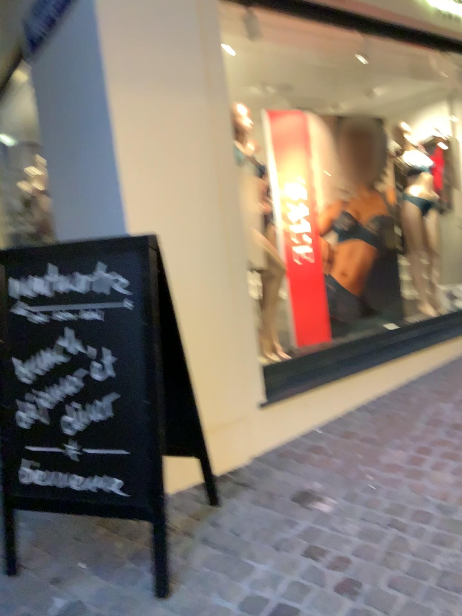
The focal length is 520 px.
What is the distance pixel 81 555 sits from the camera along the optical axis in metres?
2.02

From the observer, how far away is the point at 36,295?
1924 millimetres

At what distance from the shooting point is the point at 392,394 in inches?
131

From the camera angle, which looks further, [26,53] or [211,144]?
[26,53]

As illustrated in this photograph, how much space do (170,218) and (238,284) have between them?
0.50m

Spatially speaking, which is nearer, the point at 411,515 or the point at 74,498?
the point at 74,498

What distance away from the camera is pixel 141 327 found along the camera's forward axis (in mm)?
1777

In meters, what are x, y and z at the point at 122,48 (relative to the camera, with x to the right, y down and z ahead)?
(-0.47, -1.11, 2.26)

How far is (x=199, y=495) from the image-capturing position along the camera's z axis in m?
2.37

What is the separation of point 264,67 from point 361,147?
1.04 meters

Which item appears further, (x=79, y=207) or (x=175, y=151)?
(x=79, y=207)

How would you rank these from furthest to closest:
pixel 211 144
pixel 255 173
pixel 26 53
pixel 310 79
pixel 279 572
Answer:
pixel 310 79
pixel 255 173
pixel 26 53
pixel 211 144
pixel 279 572

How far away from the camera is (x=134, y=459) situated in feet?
5.86

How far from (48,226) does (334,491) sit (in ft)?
8.15

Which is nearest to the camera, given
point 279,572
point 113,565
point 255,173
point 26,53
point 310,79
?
point 279,572

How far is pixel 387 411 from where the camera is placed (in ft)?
10.1

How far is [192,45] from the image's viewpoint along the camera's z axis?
2.50 m

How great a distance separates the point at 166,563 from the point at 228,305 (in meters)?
1.23

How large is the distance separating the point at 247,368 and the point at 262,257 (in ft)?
3.17

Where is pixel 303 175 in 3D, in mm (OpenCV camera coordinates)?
(570, -977, 4012)

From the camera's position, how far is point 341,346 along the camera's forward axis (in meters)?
3.40

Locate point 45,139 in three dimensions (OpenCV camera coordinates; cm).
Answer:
(-109, -96, 306)

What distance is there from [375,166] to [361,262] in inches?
34.0
